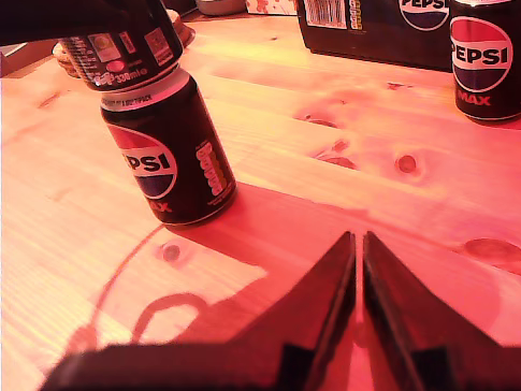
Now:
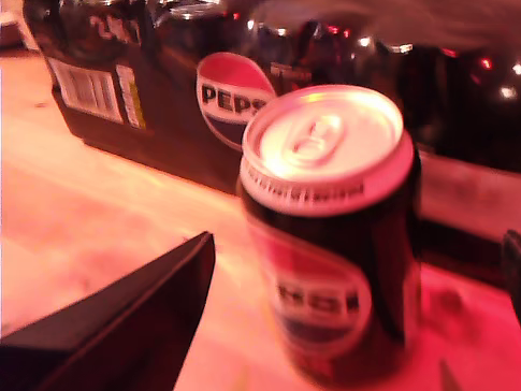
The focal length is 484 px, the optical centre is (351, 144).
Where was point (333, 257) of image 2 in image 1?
[497, 28]
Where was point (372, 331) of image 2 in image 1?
[511, 77]
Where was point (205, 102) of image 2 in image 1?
[404, 4]
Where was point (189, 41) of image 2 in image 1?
out of view
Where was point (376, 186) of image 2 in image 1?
out of view
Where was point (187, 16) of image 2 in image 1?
out of view
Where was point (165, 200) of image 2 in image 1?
[372, 71]
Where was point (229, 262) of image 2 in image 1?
[418, 90]
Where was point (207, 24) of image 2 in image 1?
out of view
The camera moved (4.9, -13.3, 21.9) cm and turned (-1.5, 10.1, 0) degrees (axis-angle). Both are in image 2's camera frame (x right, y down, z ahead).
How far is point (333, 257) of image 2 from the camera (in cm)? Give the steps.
Same point in image 1: (497, 28)
Lens distortion: small
Corrected for the turn = (497, 28) rotated by (1.5, -10.1, 0) degrees = (408, 19)
Shift in y = 19 - 257 = -238 px
Pixels from centre = 19 - 144 = -125 px
Depth = (focal length * move down - pixels from centre * move ahead) / shift = (484 * (-13.3) - (-125) * 21.9) / (-238) = (-6437.2 - (-2737.5)) / (-238) = -3699.7 / (-238) = 15.5 cm
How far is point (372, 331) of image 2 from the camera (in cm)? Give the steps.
Same point in image 1: (511, 77)
Lens distortion: small
Corrected for the turn = (511, 77) rotated by (1.5, -10.1, 0) degrees = (421, 67)
Shift in y = 67 - 331 = -264 px
Pixels from centre = 67 - 144 = -77 px
Depth = (focal length * move down - pixels from centre * move ahead) / shift = (484 * (-13.3) - (-77) * 21.9) / (-264) = (-6437.2 - (-1686.3)) / (-264) = -4750.9 / (-264) = 18.0 cm
